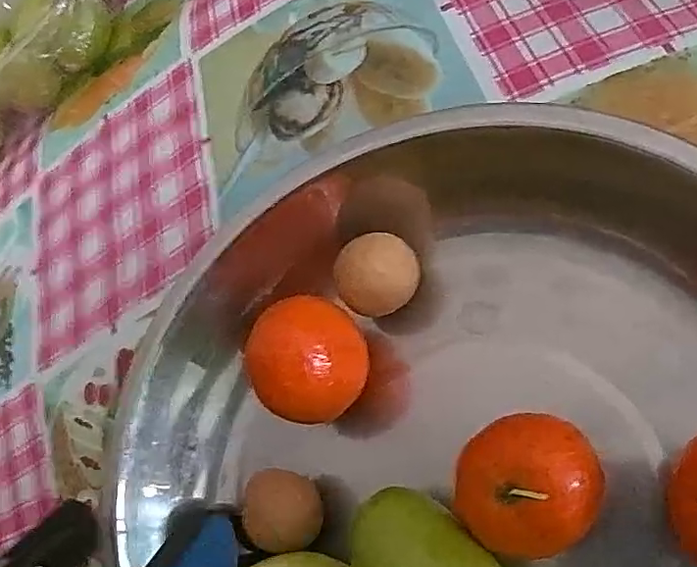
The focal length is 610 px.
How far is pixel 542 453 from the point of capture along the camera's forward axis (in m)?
0.127

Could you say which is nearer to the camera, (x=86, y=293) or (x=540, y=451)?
(x=540, y=451)

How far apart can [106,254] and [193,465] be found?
4.81 inches

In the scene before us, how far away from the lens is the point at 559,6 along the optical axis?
205mm

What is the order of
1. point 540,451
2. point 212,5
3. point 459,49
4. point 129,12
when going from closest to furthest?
point 540,451
point 459,49
point 212,5
point 129,12

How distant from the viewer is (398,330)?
187 mm

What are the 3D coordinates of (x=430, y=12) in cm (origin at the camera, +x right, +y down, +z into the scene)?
(2.9, -11.2, 22.9)

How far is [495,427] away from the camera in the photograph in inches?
5.53

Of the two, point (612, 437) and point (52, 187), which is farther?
point (52, 187)

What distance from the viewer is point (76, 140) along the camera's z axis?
317 millimetres

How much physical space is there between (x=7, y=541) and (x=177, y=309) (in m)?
0.182

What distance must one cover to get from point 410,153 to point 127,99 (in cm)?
20.2

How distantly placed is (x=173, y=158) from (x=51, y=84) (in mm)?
149

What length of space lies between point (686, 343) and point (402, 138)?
0.326 feet

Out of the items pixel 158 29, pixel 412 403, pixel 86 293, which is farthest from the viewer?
pixel 158 29

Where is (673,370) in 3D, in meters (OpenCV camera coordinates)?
(0.087, 0.023, 0.143)

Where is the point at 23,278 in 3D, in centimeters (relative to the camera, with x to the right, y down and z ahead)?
(-18.5, -0.7, 30.4)

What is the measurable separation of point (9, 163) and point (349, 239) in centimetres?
29.3

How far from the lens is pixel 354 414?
0.185 m

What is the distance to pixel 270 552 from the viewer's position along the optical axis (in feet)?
0.562

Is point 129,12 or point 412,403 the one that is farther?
point 129,12

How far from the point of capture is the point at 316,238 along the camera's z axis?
0.193 metres

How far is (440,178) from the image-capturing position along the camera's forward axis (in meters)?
0.176
